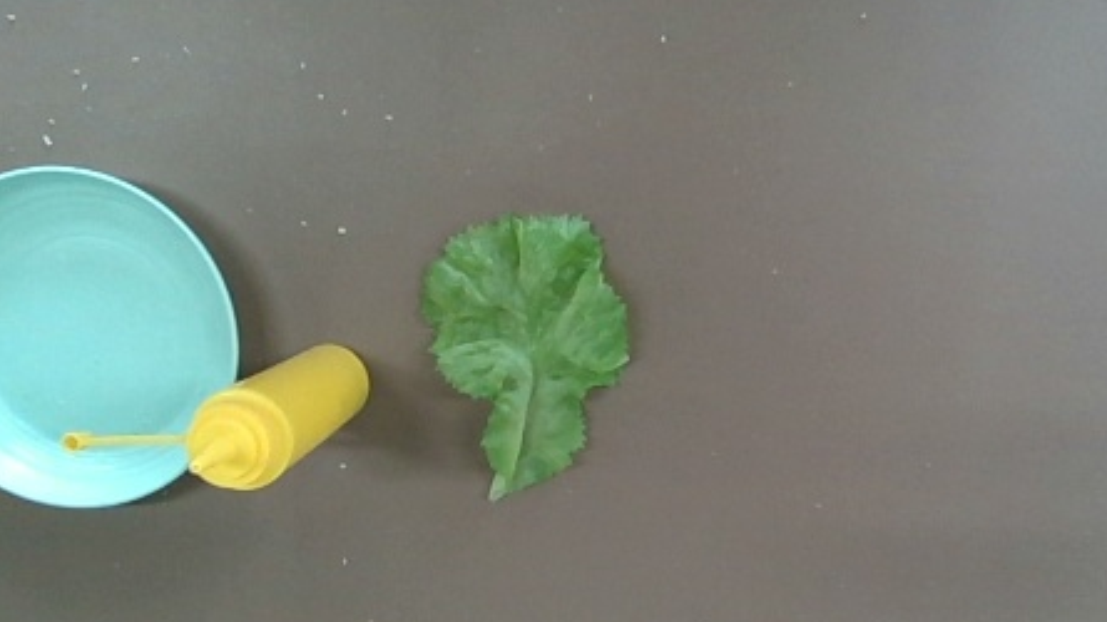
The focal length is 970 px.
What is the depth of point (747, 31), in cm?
54.3
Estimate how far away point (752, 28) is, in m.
0.543
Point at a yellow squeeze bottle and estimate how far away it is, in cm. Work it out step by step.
Location: (252, 429)
Edge pixels: (256, 376), (297, 458)
Apparent span = √((297 − 256)² + (458 − 376)²) = 92 px
Physical span ≈ 4.4 cm
Distance = focal length × physical span / apparent span = 970 × 4.4 / 92 = 46.4 cm
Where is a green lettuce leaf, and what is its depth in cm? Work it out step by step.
Location: (523, 312)
Edge pixels: (489, 226), (576, 453)
Apparent span = √((576 − 489)² + (453 − 226)²) = 243 px
Physical span ≈ 14.3 cm
Distance = focal length × physical span / apparent span = 970 × 14.3 / 243 = 57.1 cm
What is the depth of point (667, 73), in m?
0.547
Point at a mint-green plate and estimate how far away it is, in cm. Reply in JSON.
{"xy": [65, 307], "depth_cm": 56.7}
